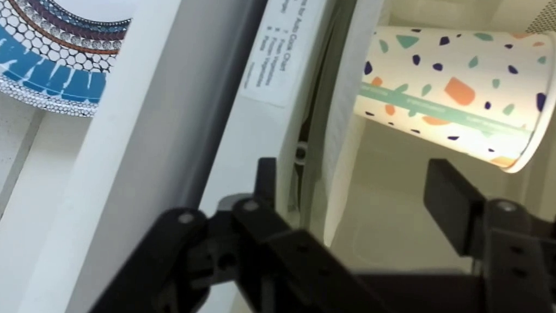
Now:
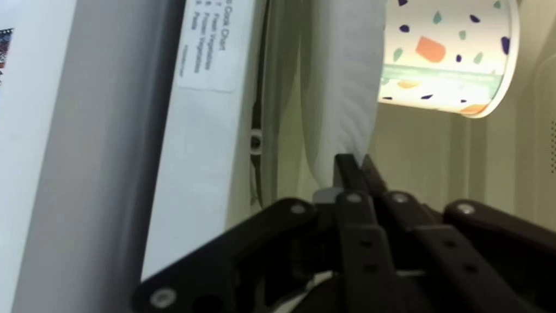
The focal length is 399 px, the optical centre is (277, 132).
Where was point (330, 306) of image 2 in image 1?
on the gripper
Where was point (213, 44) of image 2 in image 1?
[275, 65]
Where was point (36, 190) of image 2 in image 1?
[121, 160]
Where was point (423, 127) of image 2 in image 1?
[479, 168]
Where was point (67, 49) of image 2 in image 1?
[161, 57]
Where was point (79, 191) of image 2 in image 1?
[150, 167]
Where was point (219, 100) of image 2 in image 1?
[272, 112]
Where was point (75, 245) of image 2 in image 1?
[141, 209]
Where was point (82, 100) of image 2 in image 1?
[165, 97]
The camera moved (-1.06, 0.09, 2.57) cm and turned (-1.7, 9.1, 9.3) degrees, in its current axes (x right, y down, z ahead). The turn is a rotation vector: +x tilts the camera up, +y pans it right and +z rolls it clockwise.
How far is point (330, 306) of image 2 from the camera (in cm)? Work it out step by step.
In image 1: it moves with the camera, so can't triangulate
Estimated depth ≈ 8.4 cm
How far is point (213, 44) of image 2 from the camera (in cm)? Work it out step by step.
In image 1: (275, 65)
Lens distortion: small
Without the rotation = (275, 65) rotated by (1.7, -9.1, -9.3) degrees = (199, 58)
Disparity in x = 199 - 213 = -14 px
Pixels from centre = 199 - 277 = -78 px
Depth = (focal length * move right - pixels from centre * move ahead) / disparity = (399 * (-1.06) - (-78) * 2.57) / (-14) = (-422.94 - (-200.46)) / (-14) = -222.48 / (-14) = 15.9 cm
